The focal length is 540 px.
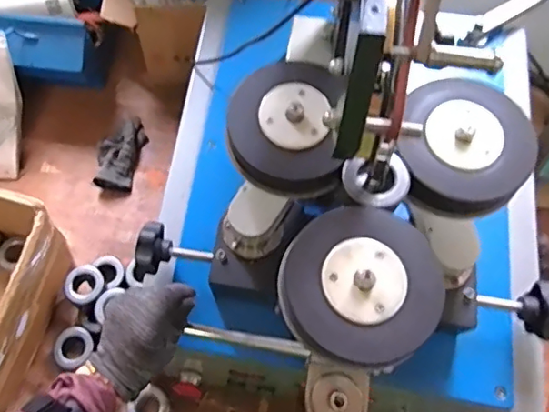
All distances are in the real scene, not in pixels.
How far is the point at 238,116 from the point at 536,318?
15.80 inches

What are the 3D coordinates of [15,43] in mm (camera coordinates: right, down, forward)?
(-458, -288, 894)

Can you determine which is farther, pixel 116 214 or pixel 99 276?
pixel 116 214

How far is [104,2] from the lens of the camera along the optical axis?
92.0cm

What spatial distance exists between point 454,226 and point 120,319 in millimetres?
360

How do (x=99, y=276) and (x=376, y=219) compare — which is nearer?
(x=376, y=219)

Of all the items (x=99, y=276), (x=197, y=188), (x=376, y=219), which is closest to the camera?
(x=376, y=219)

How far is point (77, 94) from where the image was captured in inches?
40.69

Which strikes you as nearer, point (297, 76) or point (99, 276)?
point (297, 76)

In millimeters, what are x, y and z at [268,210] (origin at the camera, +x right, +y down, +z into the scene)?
(-9, 3, 602)

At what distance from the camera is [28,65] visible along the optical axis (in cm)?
91.6

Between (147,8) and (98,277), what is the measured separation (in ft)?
1.55

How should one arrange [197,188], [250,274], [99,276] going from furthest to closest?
[99,276] → [197,188] → [250,274]

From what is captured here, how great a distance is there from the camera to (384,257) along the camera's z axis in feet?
1.59

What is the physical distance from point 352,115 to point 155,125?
723 mm

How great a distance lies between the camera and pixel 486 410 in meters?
0.69

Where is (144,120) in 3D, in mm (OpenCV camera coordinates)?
(-265, -175, 1063)

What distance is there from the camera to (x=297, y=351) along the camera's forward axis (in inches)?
22.10

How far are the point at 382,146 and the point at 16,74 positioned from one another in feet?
2.45

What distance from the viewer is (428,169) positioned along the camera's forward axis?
51.3 centimetres

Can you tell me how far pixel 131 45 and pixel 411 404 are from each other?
91.7cm

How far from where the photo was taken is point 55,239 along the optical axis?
81.8cm

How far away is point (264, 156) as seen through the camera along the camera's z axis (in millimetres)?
522
